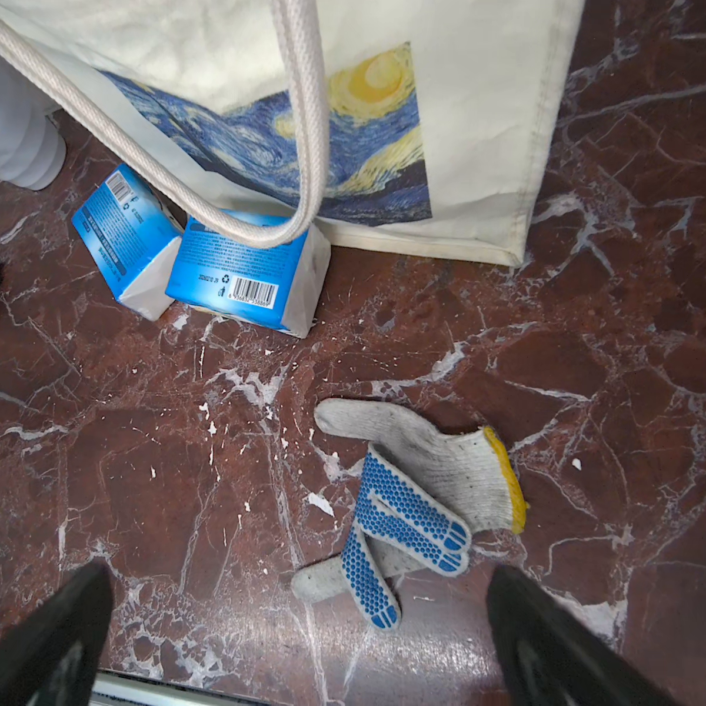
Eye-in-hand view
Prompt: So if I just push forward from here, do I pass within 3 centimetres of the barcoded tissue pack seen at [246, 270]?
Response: No.

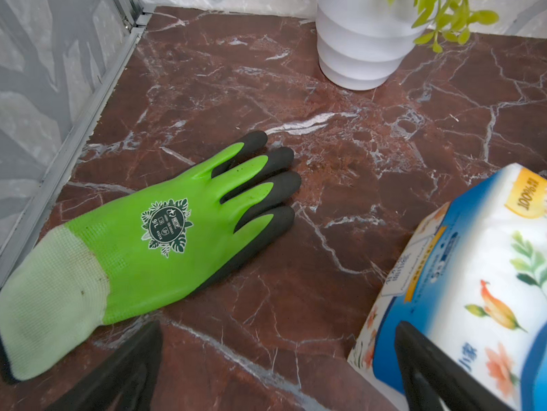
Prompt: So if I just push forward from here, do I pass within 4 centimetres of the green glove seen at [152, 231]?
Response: No.

